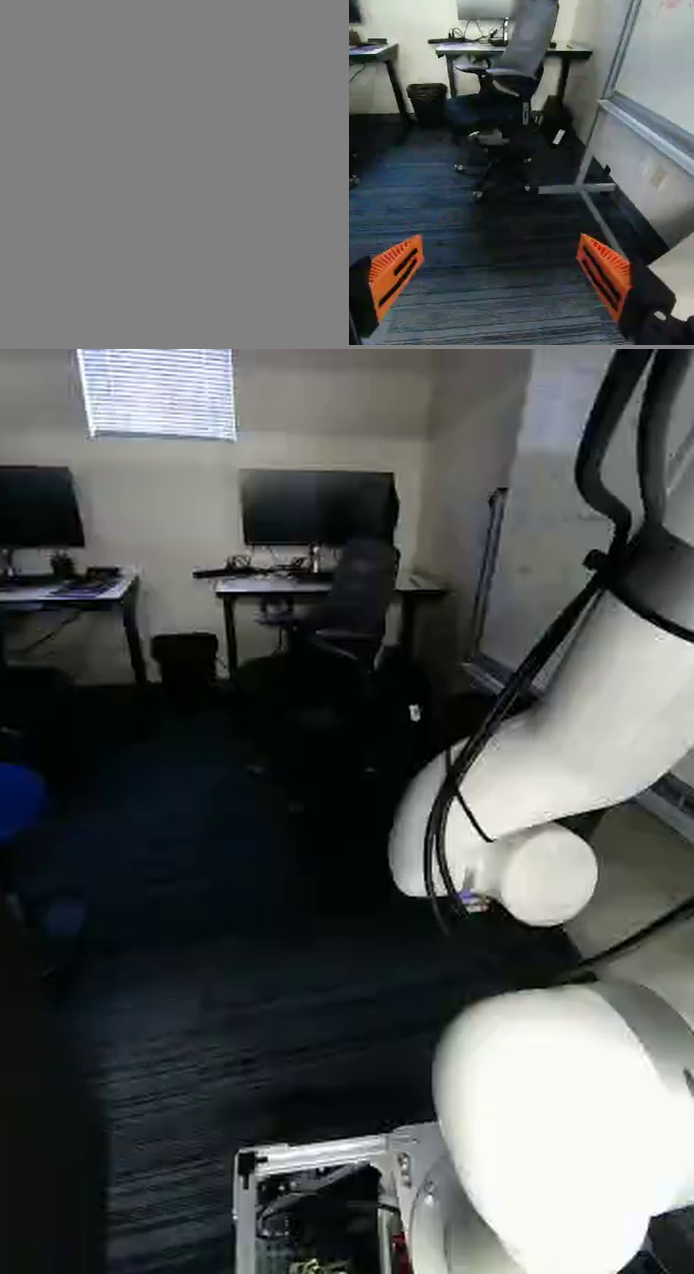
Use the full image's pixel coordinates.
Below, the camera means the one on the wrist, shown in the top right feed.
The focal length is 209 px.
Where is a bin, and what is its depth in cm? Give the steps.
Position in the image: (428, 105)
Endpoints: (426, 83), (426, 127)
Span in the image = 127 − 83 = 44 px
Actual span ≈ 42.6 cm
Distance = focal length × actual span ÷ span in the image = 209 × 42.6 ÷ 44 = 202.3 cm
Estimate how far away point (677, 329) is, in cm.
10.0
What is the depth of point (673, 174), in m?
0.988
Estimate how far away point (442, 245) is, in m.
1.152
